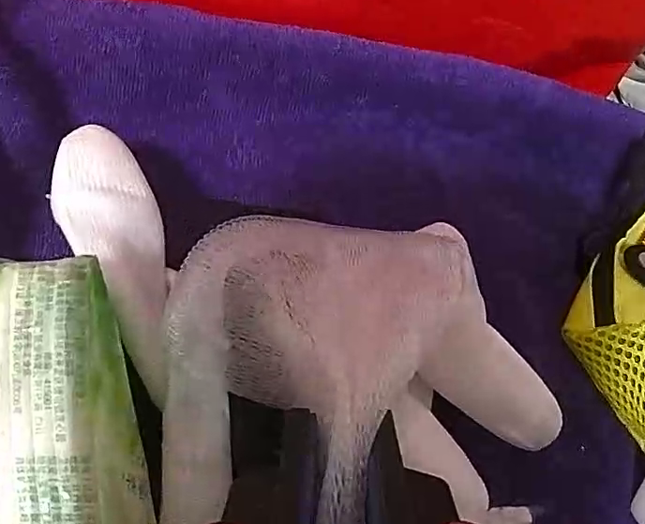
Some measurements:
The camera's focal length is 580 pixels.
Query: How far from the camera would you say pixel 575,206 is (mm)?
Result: 206 mm
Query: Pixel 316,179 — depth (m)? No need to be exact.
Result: 0.18 m
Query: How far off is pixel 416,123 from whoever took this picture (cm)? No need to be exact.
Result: 19 cm
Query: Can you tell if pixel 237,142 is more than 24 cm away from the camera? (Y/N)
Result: N
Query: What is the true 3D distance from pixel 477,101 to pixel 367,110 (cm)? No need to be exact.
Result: 4 cm
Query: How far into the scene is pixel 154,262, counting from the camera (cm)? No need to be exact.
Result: 13 cm
